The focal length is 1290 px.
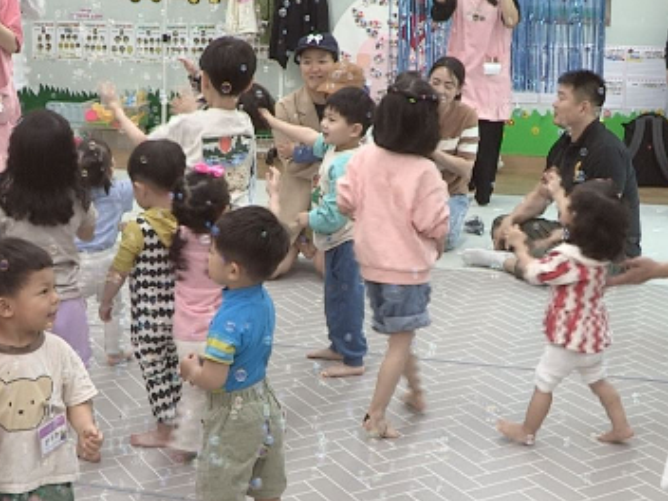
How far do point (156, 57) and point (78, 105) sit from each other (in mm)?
720

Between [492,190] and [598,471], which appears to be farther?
[492,190]

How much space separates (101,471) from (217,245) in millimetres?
1099

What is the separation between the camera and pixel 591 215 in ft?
12.4

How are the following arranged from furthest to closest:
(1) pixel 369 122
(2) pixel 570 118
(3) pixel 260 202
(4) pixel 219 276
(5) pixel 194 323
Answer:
(3) pixel 260 202
(2) pixel 570 118
(1) pixel 369 122
(5) pixel 194 323
(4) pixel 219 276

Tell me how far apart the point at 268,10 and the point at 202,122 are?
15.8ft

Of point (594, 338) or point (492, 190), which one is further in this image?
point (492, 190)

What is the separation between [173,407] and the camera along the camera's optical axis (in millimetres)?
3902

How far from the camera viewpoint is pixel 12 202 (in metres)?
3.63

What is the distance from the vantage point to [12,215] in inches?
143

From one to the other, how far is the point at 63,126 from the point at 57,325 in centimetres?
59

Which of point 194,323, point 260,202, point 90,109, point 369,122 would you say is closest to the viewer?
point 194,323

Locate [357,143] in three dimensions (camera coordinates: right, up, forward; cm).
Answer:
(8, 36, 434)

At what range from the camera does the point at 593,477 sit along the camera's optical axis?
3834mm

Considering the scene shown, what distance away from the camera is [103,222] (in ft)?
14.6

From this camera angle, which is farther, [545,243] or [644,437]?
[545,243]

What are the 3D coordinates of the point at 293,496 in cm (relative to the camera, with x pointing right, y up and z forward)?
(-12, -69, 366)

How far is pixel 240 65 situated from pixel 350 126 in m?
0.41

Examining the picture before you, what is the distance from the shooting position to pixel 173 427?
3.93m

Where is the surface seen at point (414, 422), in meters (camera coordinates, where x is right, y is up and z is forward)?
(0.26, -0.56, 4.24)

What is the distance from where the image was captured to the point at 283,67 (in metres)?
8.97

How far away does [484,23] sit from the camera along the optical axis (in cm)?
764

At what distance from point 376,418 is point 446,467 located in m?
0.31
